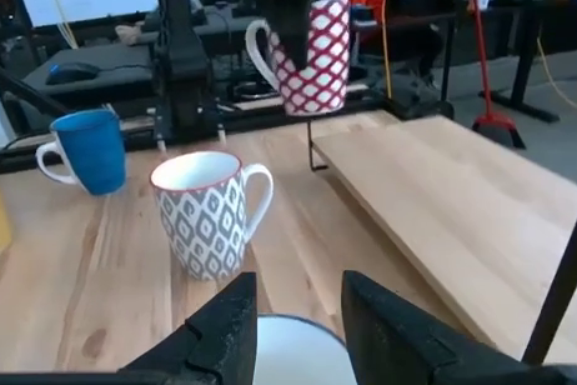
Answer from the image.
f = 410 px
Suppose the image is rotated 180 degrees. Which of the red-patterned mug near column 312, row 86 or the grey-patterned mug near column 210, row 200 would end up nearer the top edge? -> the grey-patterned mug
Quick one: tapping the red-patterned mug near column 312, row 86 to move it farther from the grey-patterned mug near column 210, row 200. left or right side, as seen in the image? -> left
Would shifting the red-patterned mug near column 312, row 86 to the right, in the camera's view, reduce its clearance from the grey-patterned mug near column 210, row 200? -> no
